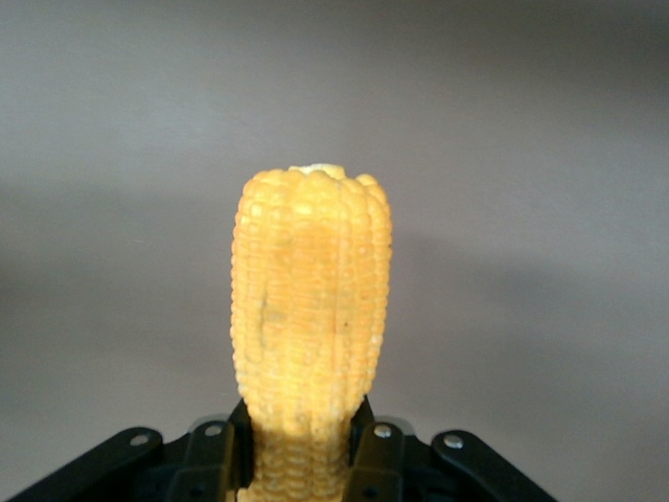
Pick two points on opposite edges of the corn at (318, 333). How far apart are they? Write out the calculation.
True size ≈ 4.8 cm
Edge pixels: (231, 333), (382, 333)
Size in pixels = 382 - 231 = 151 px
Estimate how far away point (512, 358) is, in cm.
38.4
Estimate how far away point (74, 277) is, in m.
0.396
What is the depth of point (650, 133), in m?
0.346
